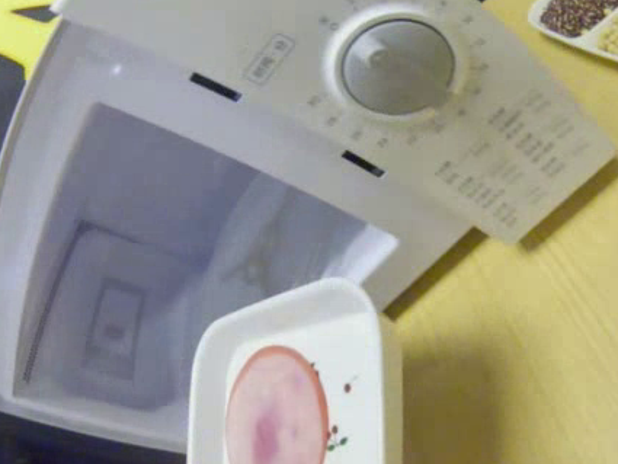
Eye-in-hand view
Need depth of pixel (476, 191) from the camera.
~19.6 cm

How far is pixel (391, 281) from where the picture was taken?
~28.0 cm

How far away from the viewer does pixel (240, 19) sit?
~13.9 cm

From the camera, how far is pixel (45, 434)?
~28.4 cm

